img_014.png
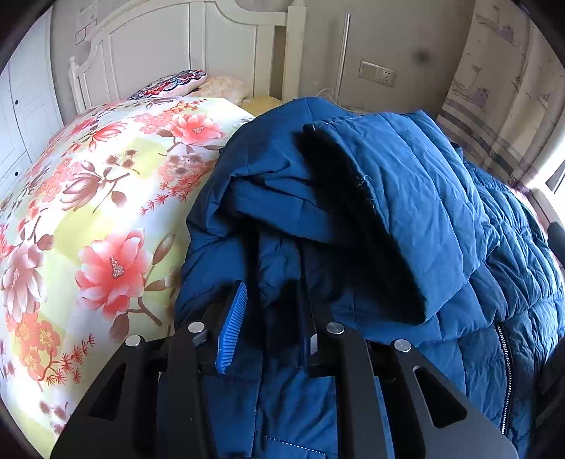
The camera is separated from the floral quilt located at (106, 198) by 165 mm.
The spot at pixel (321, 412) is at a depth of 82 mm.
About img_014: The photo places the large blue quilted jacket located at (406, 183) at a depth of 96 mm.
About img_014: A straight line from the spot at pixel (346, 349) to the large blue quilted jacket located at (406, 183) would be 82 mm long.
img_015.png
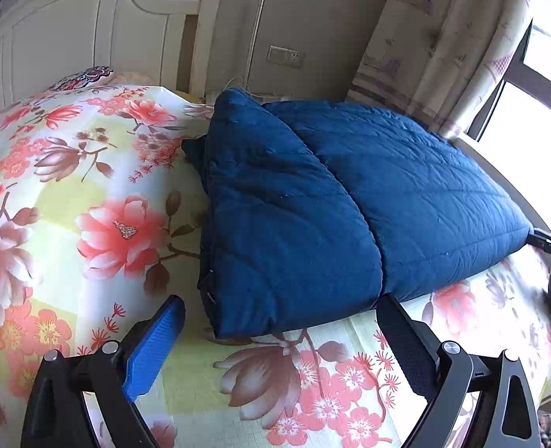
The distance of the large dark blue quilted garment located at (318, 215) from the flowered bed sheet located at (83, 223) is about 168 mm.
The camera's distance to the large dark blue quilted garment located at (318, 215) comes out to 132 mm.
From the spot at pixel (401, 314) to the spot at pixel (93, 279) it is 176 mm.
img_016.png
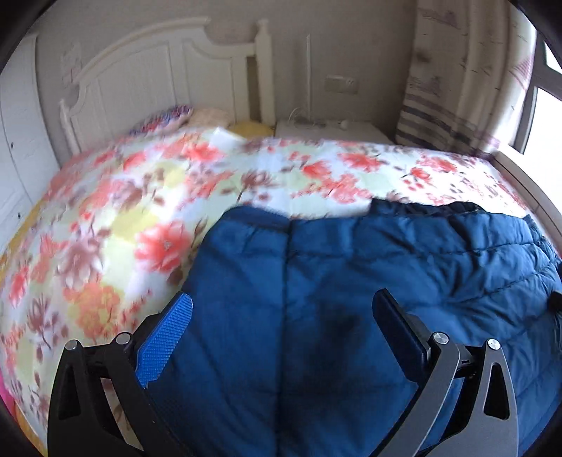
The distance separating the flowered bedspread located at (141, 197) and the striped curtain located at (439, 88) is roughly 1032 mm.
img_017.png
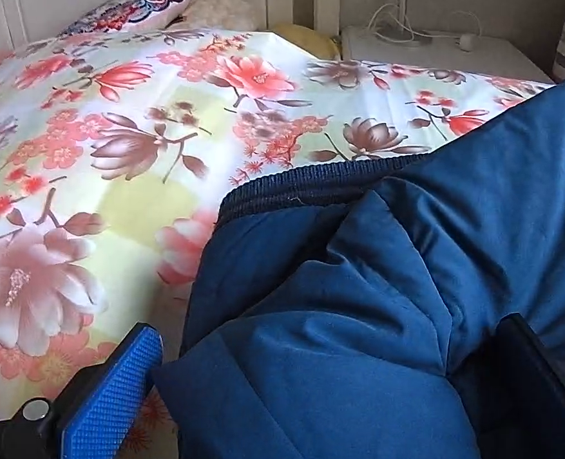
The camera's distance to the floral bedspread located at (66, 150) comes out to 242 mm.
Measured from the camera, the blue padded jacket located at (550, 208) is 115 mm away.
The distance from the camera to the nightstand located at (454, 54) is 839 mm.
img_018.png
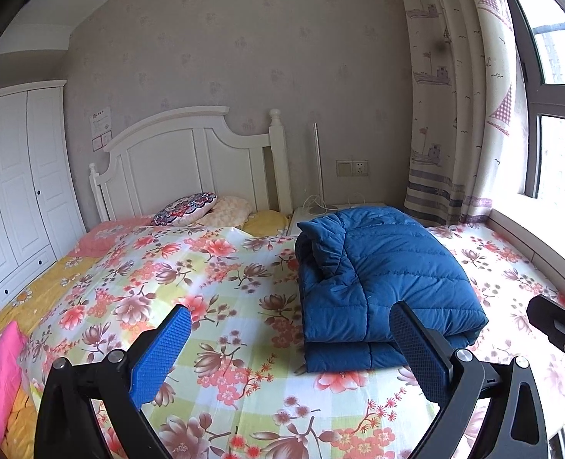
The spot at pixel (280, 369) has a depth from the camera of 280 mm.
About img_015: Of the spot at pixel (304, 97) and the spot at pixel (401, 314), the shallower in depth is the spot at pixel (401, 314).
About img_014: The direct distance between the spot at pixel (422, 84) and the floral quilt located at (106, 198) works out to 1174 mm.
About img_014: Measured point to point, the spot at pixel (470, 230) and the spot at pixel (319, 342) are 107 mm apart.
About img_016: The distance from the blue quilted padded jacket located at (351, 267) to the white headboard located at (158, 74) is 1226 mm.
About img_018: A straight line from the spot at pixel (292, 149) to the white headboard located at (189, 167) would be 594 mm long.
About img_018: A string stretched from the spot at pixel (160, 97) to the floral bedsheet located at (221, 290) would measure 1317 mm.
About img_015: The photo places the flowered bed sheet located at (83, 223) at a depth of 141 mm.
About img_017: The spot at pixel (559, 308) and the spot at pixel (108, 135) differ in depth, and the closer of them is the spot at pixel (559, 308).
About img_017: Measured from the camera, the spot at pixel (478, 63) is 806 mm away.
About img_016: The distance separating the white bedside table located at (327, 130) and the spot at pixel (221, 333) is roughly 942 mm.
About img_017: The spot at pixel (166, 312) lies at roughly 191 mm from the camera.
